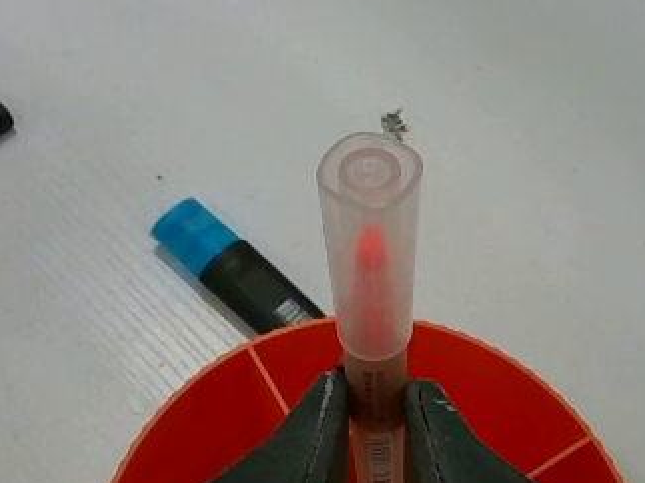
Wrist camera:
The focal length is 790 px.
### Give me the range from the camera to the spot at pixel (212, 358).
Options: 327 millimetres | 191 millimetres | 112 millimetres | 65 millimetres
327 millimetres

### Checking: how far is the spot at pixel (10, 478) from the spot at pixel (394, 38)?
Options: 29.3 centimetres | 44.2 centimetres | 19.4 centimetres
29.3 centimetres

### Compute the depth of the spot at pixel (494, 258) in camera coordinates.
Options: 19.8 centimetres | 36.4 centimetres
36.4 centimetres

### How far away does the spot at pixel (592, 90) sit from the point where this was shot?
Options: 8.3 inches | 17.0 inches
17.0 inches

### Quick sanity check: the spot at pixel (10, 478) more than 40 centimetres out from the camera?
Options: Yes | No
No

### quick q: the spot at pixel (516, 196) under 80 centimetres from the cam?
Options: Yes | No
Yes

